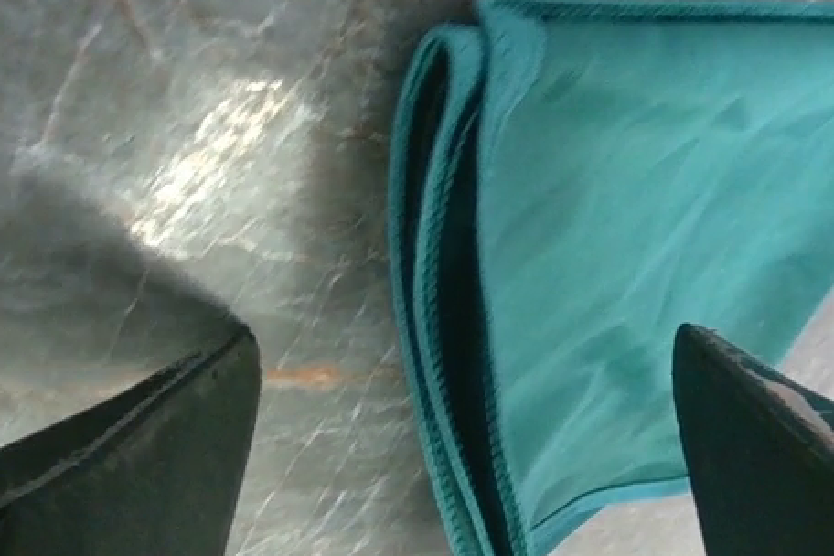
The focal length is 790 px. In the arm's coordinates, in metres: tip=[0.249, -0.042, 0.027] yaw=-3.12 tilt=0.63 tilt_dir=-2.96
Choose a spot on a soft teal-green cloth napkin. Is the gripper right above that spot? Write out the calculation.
Soft teal-green cloth napkin: pixel (659, 149)
Going straight down, the gripper lands at: (459, 340)
Error right in the picture ≈ 0.070 m
Error up in the picture ≈ 0.002 m
Picture right, in the arm's axes = (cos(yaw), sin(yaw)) = (cos(-3.12), sin(-3.12)) = (-1.000, -0.022)
Picture up, in the arm's axes = (-sin(yaw), cos(yaw)) = (0.022, -1.000)
Move = error right × picture right + error up × picture up = 0.070 × (-1.000, -0.022) + 0.002 × (0.022, -1.000) = (-0.070, -0.004) m
Target = tip + move = (0.249, -0.042) + (-0.070, -0.004) = (0.179, -0.046) m
Length of the move = √((-0.070)² + (-0.004)²) = 0.070 m
Lined up (within 0.02 m)? 0.070 ≥ 0.02, so no
